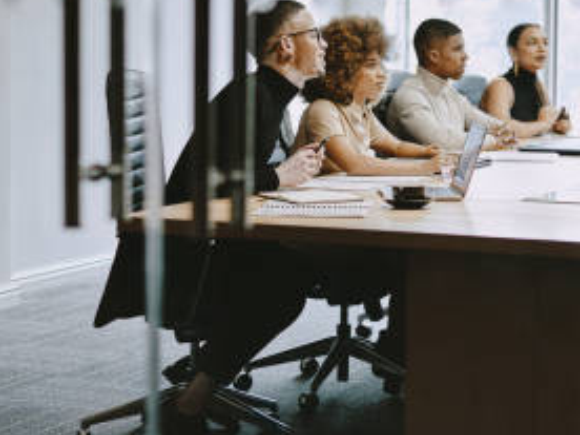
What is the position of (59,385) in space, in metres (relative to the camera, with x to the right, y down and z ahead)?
(-0.72, 0.53, 4.36)

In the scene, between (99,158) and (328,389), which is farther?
(328,389)

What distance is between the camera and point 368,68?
13.4ft

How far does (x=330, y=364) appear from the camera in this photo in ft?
15.2

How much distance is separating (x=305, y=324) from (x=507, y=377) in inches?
63.8

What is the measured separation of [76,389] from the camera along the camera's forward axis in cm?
428

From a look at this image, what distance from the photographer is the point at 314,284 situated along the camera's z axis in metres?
4.26

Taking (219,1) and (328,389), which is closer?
(219,1)

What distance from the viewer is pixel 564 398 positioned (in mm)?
3379

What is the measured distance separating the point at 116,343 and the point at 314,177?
0.81 meters

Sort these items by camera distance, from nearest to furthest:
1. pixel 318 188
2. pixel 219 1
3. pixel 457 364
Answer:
1. pixel 219 1
2. pixel 457 364
3. pixel 318 188

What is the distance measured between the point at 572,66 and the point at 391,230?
0.64 metres

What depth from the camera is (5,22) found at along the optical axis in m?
4.24

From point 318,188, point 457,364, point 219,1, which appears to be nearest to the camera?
point 219,1

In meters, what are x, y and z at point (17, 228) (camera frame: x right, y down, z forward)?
(-0.86, 0.03, 4.40)

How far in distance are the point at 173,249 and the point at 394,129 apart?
54.4 inches

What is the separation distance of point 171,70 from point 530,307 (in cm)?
105

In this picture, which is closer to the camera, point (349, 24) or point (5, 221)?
point (349, 24)

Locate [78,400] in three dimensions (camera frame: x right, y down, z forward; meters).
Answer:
(-0.64, 0.55, 4.22)

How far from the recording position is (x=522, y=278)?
11.1 ft

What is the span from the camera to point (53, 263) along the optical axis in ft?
12.7

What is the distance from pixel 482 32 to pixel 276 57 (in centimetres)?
55

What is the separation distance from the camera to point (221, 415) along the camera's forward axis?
4033 millimetres
